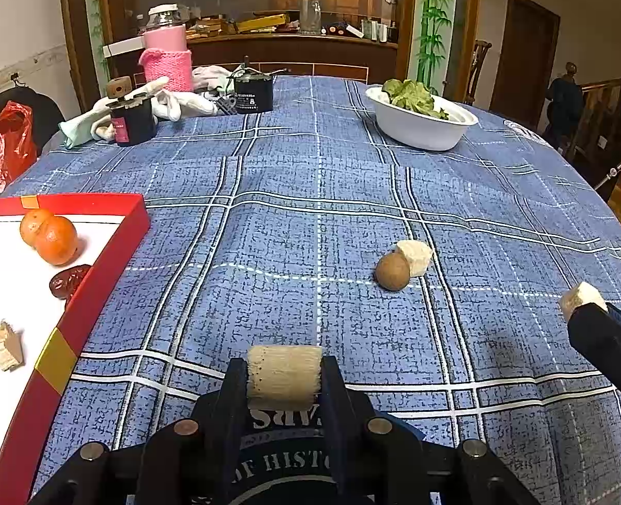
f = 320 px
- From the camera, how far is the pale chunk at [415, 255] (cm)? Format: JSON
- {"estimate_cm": 16.9}
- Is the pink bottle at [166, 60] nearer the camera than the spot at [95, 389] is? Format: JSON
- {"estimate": false}
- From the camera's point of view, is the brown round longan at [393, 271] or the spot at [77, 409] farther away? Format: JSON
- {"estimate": "brown round longan at [393, 271]"}
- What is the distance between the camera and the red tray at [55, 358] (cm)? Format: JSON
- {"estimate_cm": 9.6}
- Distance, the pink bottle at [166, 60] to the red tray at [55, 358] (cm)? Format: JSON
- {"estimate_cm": 39.5}
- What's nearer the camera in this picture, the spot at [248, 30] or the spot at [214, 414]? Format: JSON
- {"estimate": "spot at [214, 414]"}
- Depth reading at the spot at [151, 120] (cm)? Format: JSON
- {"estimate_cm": 30.3}
